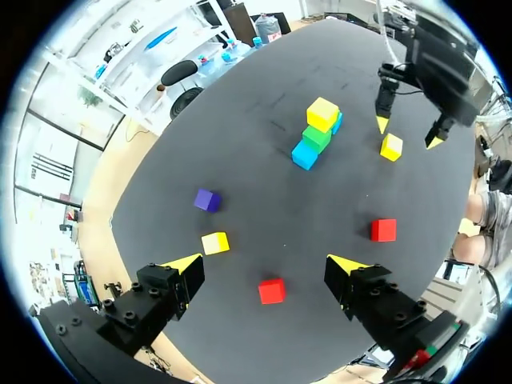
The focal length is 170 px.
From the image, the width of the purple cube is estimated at 0.04 m.
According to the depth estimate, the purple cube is 0.26 m from the camera.
